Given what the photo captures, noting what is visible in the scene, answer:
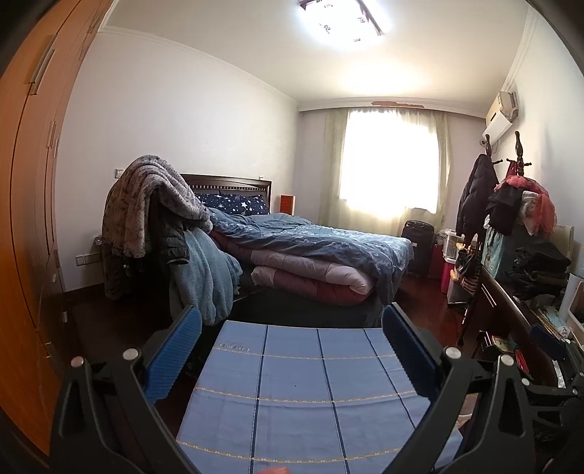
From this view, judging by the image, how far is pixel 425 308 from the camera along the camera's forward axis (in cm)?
188.4

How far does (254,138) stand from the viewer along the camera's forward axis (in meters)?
2.888

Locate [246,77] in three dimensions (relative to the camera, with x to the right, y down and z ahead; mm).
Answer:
(-643, -2307, 2455)

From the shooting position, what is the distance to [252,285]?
1073 millimetres

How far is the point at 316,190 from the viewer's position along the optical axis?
369.6 cm

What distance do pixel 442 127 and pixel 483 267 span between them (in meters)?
2.423

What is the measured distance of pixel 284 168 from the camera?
360.5cm

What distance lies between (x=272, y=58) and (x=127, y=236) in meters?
2.665

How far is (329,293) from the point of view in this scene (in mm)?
867

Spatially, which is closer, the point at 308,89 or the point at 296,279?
the point at 296,279

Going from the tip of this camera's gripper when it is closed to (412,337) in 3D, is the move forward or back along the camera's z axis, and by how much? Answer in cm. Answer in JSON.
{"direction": "back", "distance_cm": 4.9}

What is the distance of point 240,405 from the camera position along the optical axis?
37.6cm

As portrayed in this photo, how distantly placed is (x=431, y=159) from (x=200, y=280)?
3.264 m

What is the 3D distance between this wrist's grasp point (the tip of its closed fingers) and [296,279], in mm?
835

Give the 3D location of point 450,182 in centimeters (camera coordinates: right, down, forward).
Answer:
(224.7, -85.8, 254.3)

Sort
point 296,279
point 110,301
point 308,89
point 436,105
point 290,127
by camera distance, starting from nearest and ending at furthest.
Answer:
point 296,279 < point 110,301 < point 436,105 < point 308,89 < point 290,127

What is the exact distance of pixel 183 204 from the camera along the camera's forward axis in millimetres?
724

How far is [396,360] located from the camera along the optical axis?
542mm

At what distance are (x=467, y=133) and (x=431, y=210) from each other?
1.395 m

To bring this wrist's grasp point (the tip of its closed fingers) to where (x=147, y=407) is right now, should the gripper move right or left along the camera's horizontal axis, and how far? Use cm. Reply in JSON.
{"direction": "left", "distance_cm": 4.1}

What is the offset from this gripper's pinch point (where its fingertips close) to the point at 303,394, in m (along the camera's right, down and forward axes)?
(0.023, 0.311, 0.295)

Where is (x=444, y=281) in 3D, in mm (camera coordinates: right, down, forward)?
(1827, 468, 2237)

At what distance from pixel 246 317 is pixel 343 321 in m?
0.495

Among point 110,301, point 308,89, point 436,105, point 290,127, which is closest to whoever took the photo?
point 110,301

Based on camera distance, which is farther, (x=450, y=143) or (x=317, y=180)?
(x=317, y=180)

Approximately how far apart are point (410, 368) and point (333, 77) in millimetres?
3332

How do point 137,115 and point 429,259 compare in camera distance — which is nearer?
point 137,115
